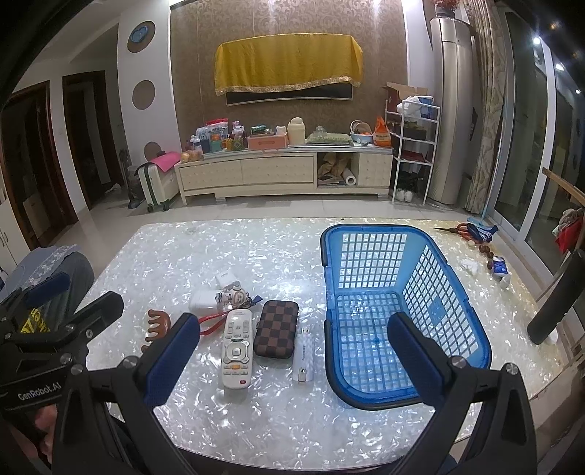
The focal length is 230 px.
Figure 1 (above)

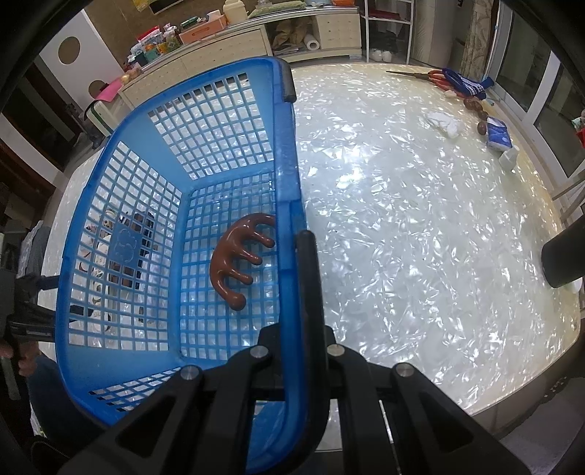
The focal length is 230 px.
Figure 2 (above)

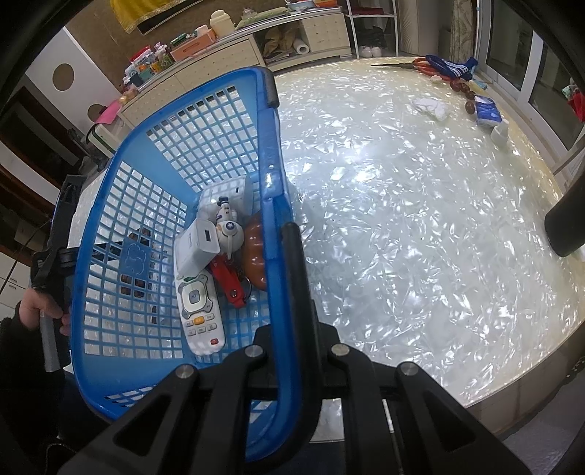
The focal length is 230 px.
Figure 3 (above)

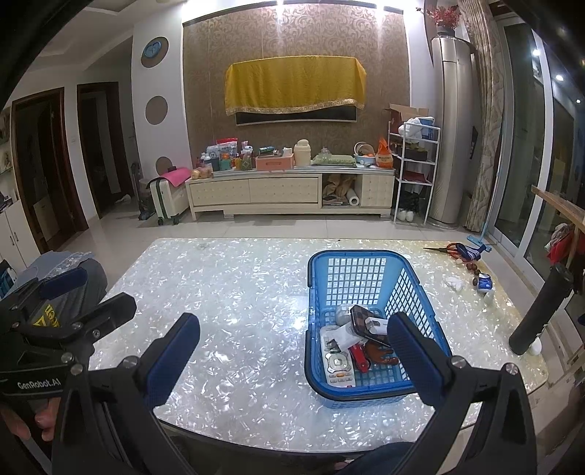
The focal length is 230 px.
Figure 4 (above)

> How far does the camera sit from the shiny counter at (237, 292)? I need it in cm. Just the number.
52.6
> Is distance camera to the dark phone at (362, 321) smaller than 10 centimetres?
no
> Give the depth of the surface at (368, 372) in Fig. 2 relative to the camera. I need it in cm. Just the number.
6.5
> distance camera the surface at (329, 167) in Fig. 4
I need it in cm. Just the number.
165.5
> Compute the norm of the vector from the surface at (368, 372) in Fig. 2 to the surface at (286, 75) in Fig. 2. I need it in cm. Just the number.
16.1
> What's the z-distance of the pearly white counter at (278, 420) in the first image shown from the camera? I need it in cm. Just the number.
24.2
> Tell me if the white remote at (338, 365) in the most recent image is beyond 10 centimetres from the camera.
yes
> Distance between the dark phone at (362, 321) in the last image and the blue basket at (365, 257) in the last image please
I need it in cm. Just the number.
13.1
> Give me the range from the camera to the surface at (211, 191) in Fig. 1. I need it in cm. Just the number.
176.0
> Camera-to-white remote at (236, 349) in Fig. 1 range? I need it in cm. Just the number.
31.0
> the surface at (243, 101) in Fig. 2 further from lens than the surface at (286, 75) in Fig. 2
yes
